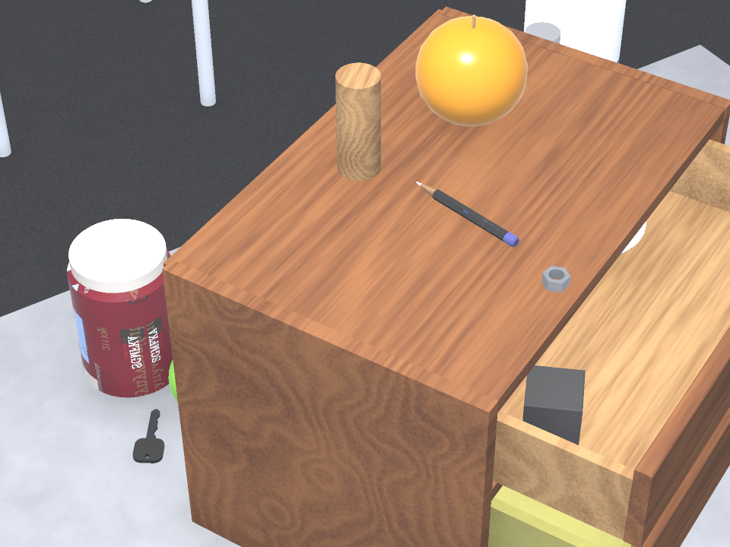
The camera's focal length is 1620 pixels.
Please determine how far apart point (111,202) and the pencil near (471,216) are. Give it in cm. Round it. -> about 170 centimeters
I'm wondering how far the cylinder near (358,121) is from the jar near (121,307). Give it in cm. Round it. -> about 28 centimeters
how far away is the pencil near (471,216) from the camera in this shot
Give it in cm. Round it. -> about 112 centimeters
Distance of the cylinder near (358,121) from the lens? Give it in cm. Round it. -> about 113 centimeters
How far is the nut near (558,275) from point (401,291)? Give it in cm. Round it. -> about 11 centimeters
